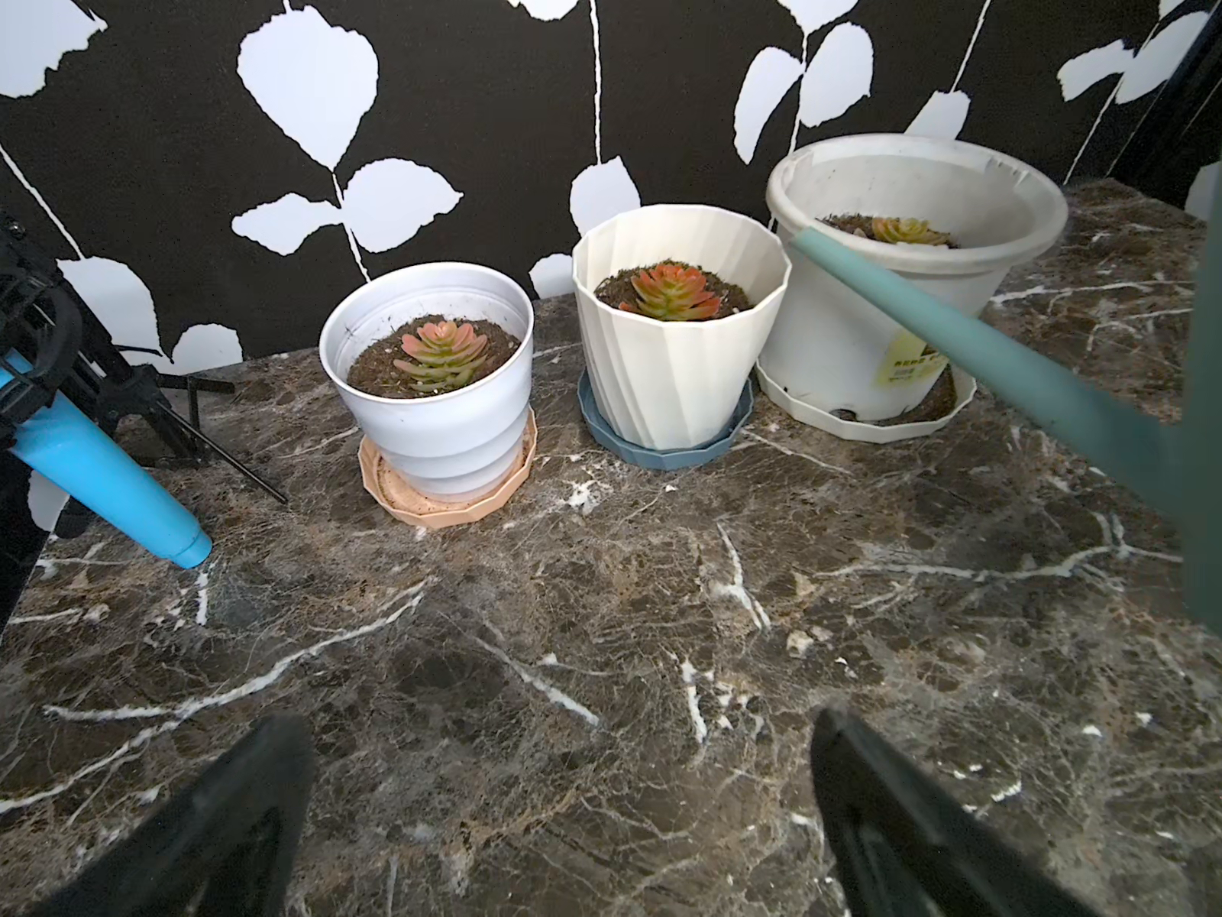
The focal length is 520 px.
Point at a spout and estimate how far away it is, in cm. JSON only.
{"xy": [1103, 428], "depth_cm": 19.3}
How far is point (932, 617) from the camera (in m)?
0.299
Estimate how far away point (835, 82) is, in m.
0.494
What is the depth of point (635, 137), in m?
0.483
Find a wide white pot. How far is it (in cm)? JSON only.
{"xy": [670, 371], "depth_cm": 31.3}
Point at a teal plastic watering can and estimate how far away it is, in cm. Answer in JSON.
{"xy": [1159, 456], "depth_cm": 18.2}
